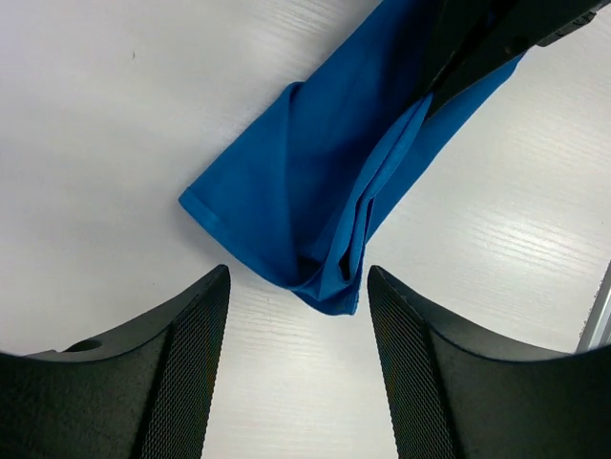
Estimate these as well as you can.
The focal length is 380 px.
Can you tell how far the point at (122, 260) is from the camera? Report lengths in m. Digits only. 0.203
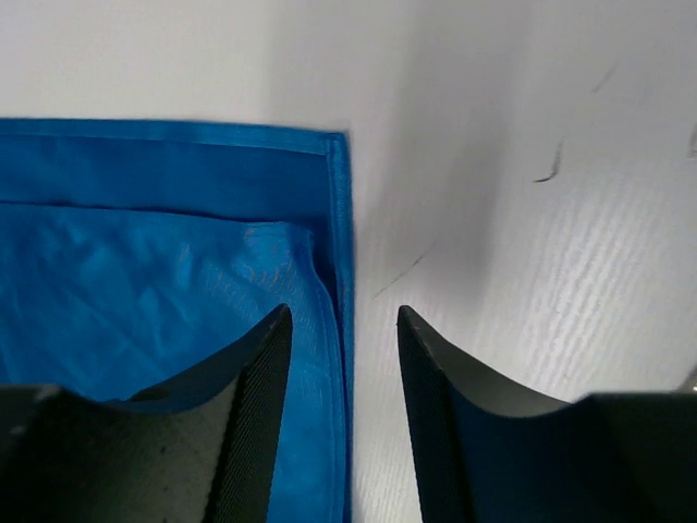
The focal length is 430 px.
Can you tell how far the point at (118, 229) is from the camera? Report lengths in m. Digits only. 0.220
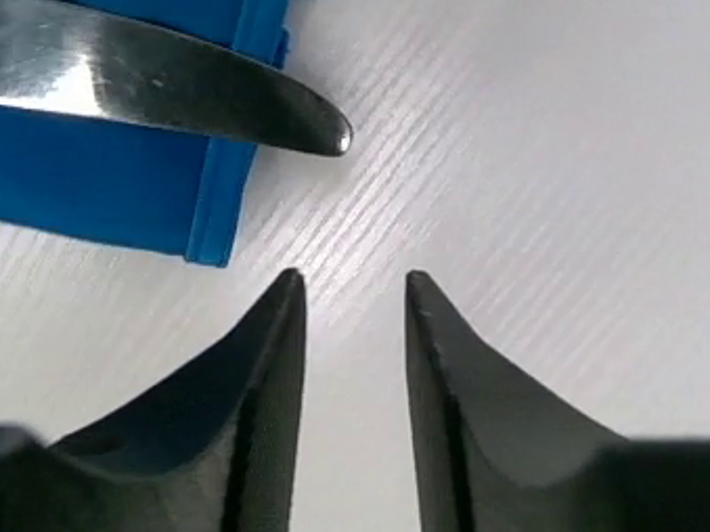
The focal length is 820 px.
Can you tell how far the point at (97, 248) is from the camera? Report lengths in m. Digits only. 0.174
